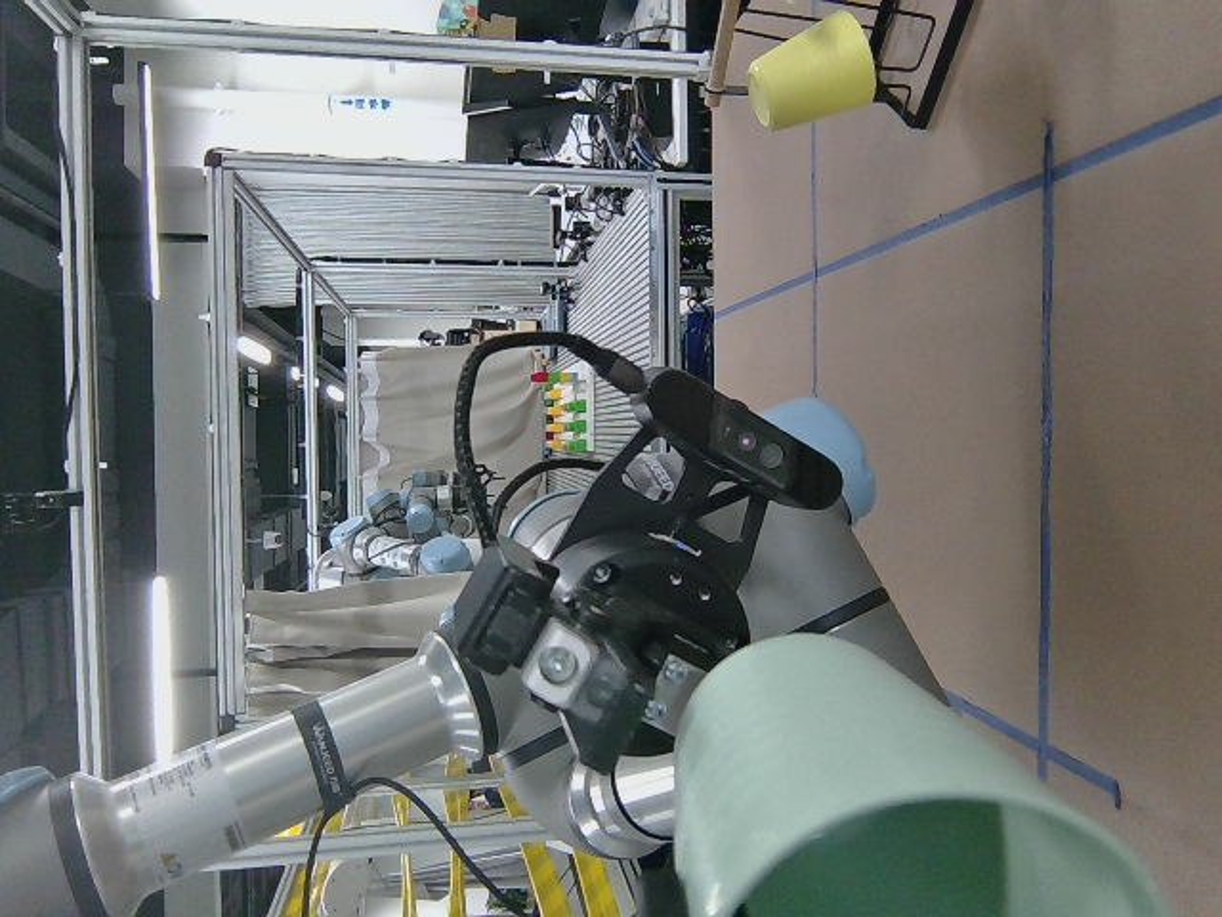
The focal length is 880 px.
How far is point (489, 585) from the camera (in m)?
0.33
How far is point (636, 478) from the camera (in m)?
0.36
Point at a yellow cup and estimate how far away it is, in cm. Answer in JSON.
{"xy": [816, 75], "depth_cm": 68.9}
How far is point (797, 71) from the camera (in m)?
0.69
